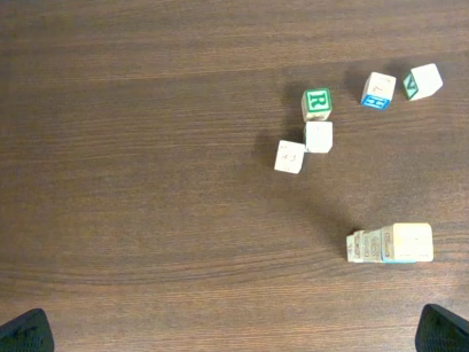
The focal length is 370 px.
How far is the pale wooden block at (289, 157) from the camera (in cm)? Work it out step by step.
Real span ≈ 3.4 cm
Edge pixels: (287, 171), (292, 143)
Apparent span = √((292 - 287)² + (171 - 143)²) = 28 px
Depth = focal length × real span / apparent span = 370 × 3.4 / 28 = 44.9 cm
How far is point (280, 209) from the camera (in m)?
0.46
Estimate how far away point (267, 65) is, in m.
0.49
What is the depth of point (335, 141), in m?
0.47
